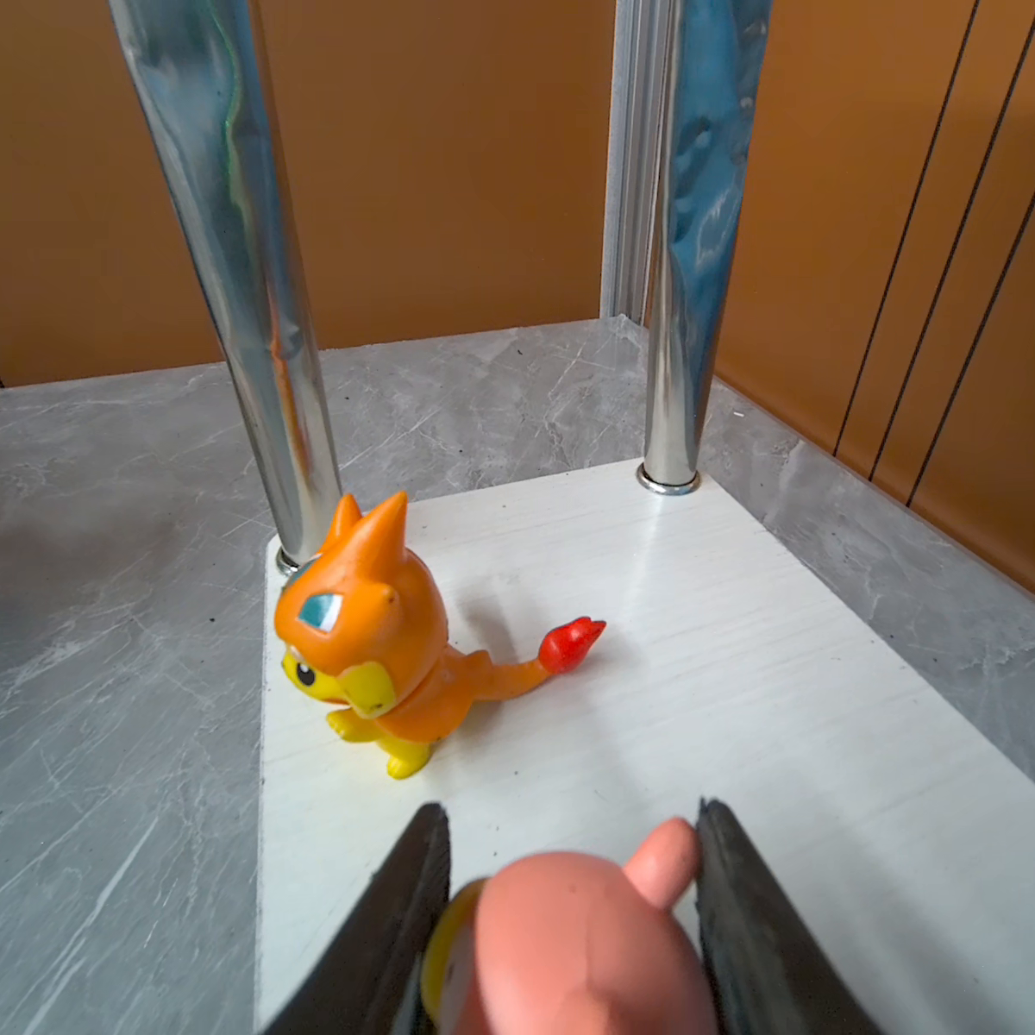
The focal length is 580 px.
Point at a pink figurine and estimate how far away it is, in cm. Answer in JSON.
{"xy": [560, 950], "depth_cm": 6.6}
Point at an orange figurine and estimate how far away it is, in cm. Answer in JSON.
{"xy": [370, 659], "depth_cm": 13.1}
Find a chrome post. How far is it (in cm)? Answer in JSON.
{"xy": [197, 66], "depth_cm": 14.4}
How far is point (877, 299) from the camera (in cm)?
42.0
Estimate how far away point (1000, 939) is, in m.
0.133
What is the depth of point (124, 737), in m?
0.238
